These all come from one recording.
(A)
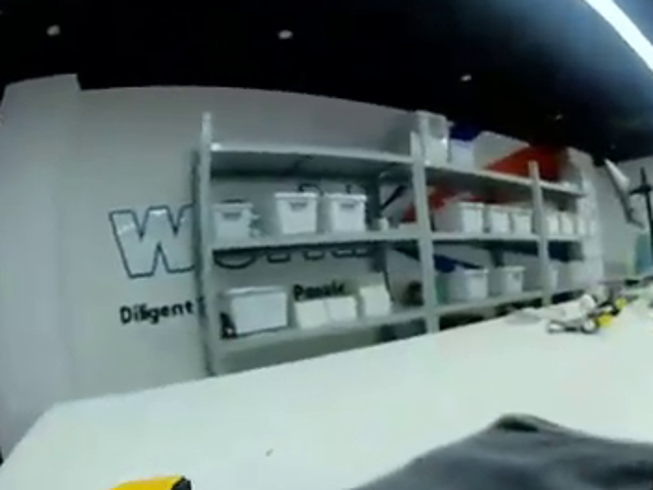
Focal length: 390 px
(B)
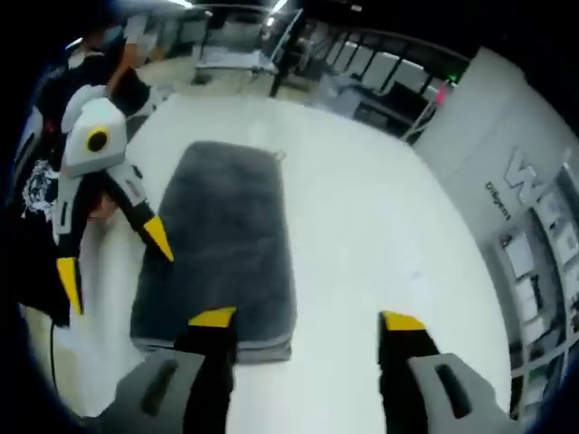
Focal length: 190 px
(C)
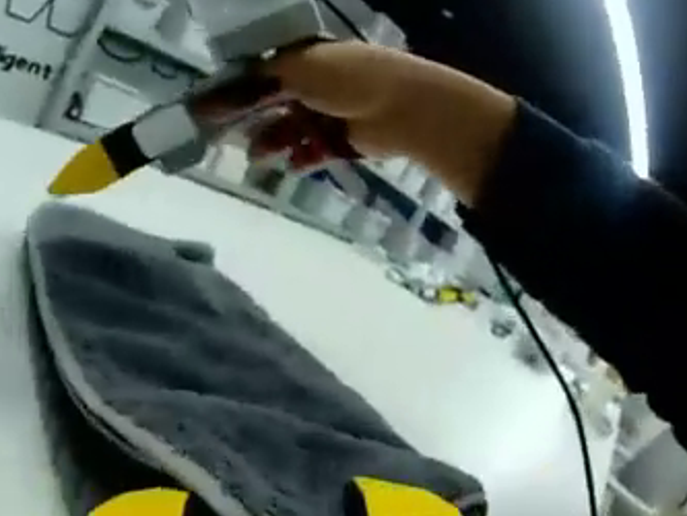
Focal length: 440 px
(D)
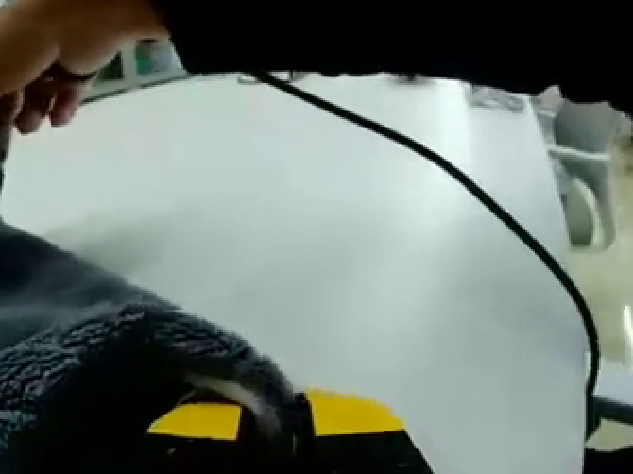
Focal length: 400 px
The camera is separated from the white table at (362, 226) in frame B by 0.4m.
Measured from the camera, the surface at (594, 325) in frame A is 0.9m away.
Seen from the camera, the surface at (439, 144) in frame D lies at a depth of 0.5m.
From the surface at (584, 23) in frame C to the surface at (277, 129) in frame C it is 3.2m.
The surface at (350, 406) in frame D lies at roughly 0.1m from the camera.
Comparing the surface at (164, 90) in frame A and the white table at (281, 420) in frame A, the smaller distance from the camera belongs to the white table at (281, 420) in frame A.
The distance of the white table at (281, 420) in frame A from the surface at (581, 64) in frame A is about 3.8m.
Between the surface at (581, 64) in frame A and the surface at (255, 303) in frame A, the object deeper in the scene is the surface at (581, 64) in frame A.
